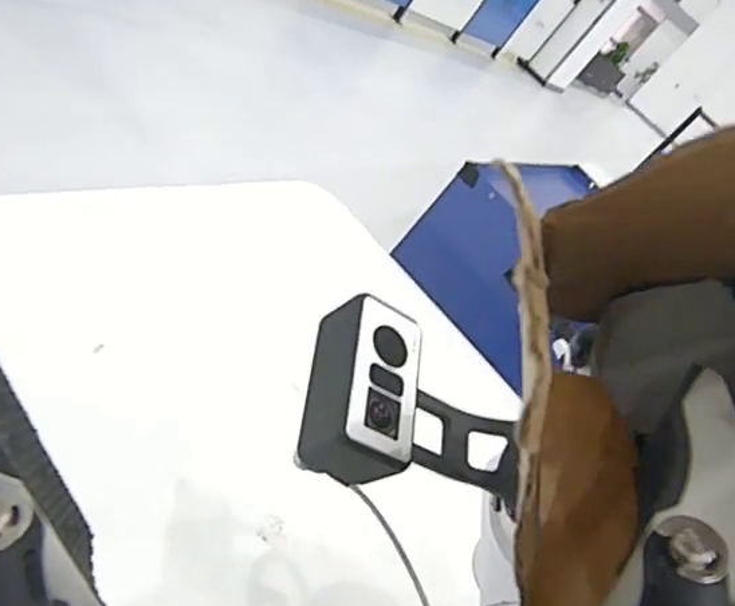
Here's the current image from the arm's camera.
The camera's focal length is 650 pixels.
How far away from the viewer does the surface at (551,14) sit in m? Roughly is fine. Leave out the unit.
6.1
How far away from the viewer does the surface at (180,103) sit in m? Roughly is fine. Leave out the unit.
2.3
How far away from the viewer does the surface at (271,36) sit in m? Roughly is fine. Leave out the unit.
3.4
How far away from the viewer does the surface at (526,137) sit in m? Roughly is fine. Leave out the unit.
5.1
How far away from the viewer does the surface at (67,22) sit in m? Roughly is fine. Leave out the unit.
2.2
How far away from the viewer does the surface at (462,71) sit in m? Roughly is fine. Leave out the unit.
5.7
